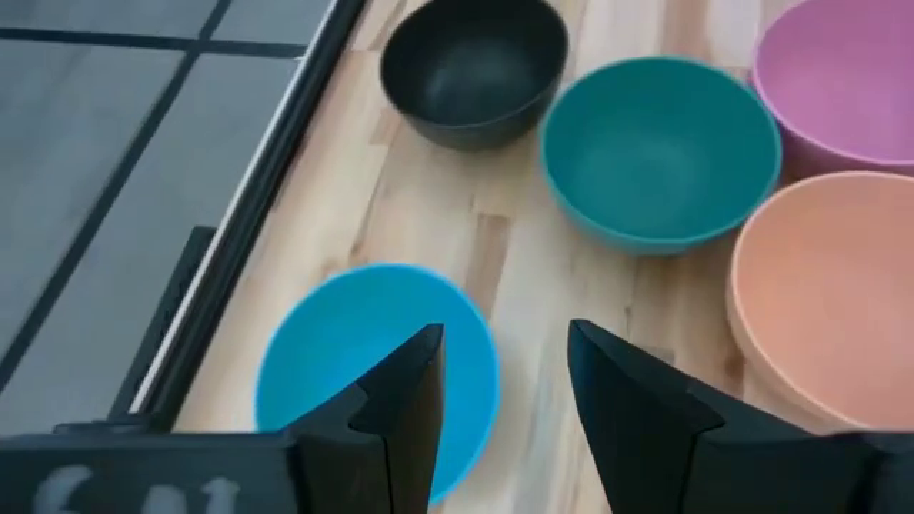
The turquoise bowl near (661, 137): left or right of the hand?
right
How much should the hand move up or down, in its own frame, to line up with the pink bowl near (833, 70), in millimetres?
74 mm up
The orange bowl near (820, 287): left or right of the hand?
right
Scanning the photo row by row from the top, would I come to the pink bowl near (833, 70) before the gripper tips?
yes
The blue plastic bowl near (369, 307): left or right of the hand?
left
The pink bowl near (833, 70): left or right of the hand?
right
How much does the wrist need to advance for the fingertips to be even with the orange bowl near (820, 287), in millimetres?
195 mm
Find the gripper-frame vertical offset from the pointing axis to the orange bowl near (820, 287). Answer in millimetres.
69 mm down
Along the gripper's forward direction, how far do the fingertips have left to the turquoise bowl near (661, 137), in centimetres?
28.3 cm
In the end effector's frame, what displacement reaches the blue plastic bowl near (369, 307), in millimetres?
75 mm left, 84 mm down and 194 mm forward
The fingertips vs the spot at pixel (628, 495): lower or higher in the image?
higher
